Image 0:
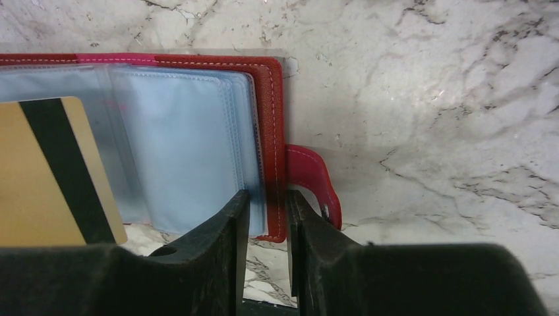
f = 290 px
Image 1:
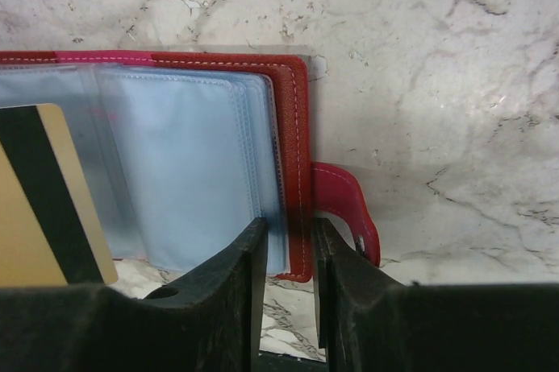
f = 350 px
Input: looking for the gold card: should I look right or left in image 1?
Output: left
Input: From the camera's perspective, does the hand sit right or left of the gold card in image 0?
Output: right
